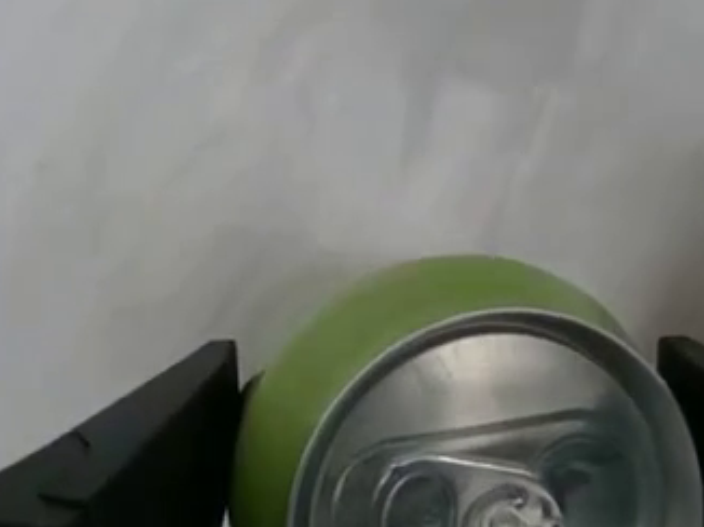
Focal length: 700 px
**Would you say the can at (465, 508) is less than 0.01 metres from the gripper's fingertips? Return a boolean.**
false

